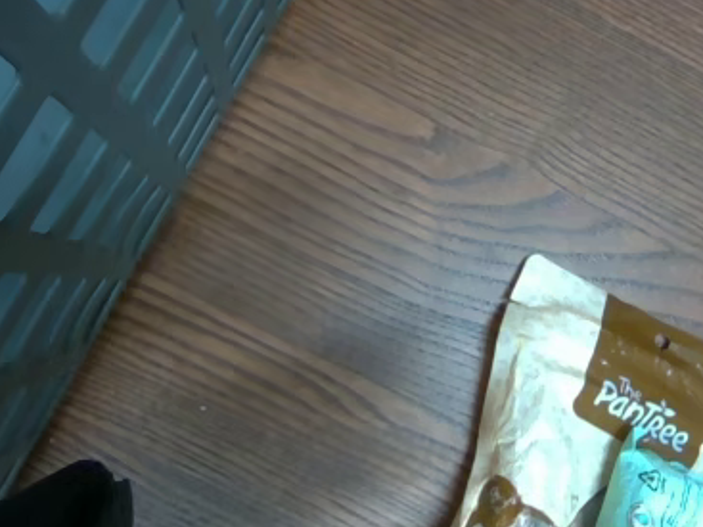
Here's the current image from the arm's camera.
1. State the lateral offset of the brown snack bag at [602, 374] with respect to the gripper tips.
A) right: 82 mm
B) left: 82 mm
A
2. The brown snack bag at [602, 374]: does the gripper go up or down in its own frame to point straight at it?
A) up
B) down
B
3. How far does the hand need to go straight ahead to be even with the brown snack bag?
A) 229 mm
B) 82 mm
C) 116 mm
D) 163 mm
D
